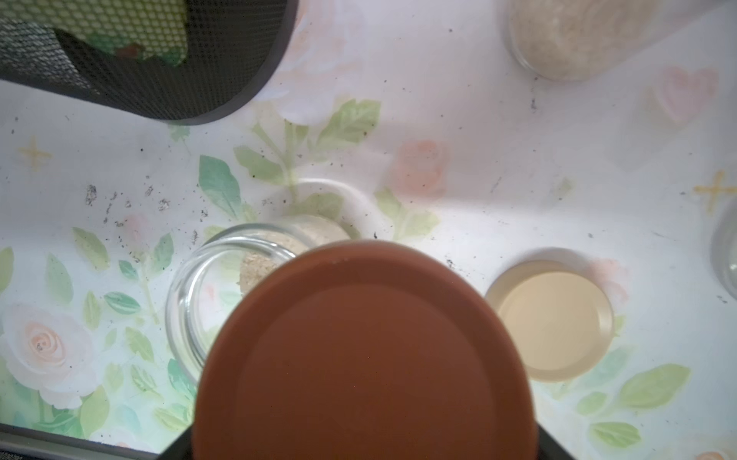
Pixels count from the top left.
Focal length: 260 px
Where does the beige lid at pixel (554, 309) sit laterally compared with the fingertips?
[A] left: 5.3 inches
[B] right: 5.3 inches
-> B
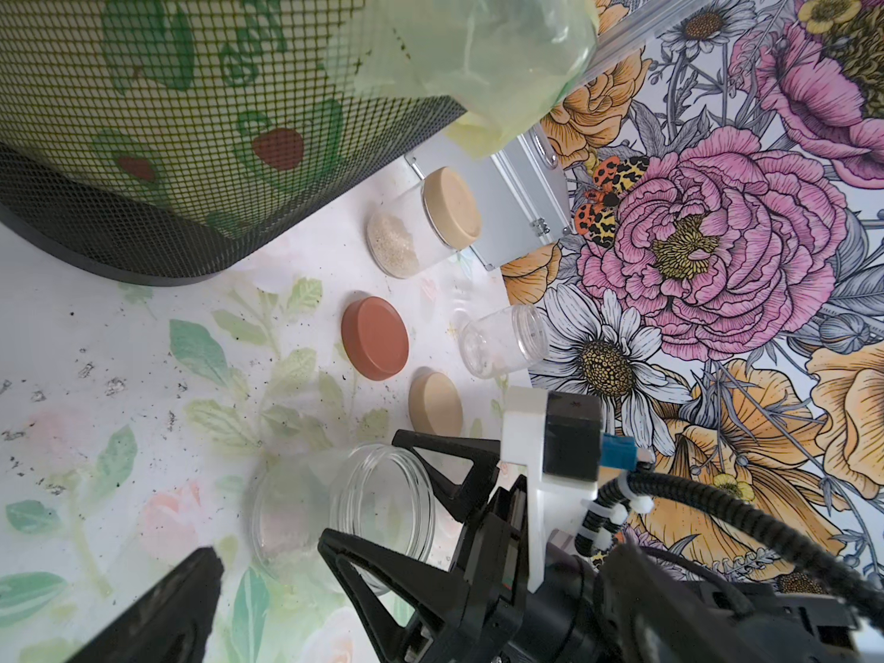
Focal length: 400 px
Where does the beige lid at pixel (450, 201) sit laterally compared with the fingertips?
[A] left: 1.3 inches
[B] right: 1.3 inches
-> B
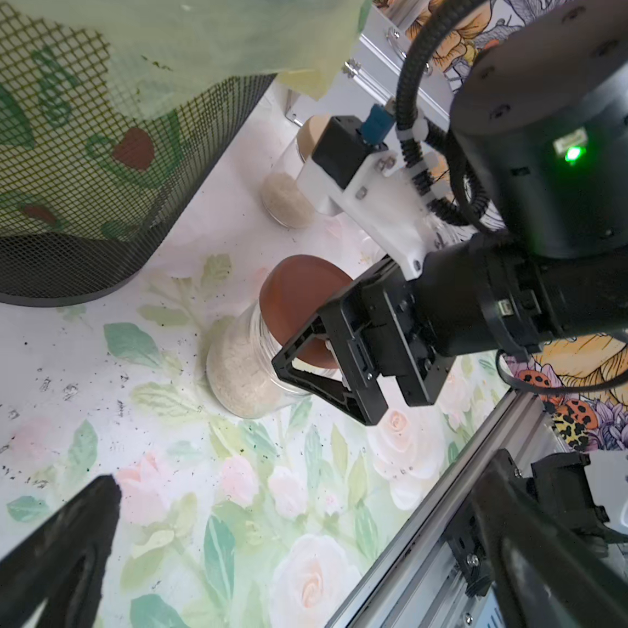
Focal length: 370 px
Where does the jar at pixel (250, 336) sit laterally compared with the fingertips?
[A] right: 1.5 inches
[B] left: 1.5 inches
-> B
